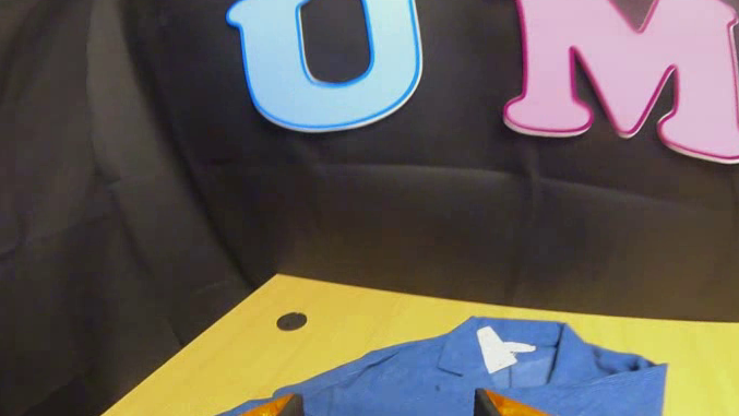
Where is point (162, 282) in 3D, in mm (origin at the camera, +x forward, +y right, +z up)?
(720, -506, -181)

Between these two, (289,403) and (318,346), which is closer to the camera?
(289,403)

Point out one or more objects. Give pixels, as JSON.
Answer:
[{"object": "yellow wood-grain table", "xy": [699, 408]}]

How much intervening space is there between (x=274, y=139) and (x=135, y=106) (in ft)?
1.14

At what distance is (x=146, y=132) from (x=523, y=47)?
69.2 centimetres

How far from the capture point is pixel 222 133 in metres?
0.60

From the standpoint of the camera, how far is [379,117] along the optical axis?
1.608 feet

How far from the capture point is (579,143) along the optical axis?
1.301 feet

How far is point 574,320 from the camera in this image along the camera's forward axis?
0.48 metres

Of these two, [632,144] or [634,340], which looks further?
[634,340]

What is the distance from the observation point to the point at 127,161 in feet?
2.03

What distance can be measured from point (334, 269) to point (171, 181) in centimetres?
40.5

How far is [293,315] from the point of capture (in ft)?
1.95

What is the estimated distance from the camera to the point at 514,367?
0.41 meters

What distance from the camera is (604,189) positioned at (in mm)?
406

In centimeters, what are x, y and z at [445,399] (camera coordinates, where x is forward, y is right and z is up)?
(36.4, 9.5, -26.6)

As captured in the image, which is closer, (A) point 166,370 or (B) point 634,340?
(B) point 634,340

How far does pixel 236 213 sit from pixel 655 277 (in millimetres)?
788
